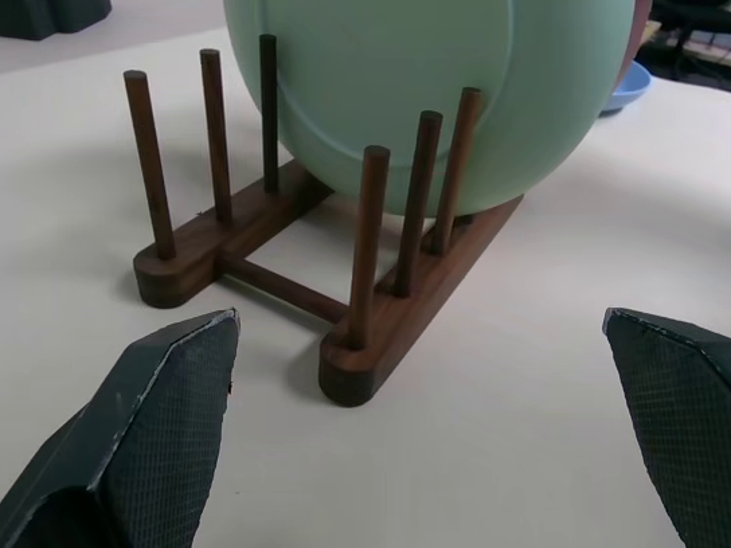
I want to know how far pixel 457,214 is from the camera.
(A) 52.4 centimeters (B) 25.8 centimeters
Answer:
B
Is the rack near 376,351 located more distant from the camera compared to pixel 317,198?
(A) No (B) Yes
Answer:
A
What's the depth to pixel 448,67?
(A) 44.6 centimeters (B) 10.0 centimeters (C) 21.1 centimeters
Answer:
C
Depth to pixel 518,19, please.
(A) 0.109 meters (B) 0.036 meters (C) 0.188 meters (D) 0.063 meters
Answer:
C
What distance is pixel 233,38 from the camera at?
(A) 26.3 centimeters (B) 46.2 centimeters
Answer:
A
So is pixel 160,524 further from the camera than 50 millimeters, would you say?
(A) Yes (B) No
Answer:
A
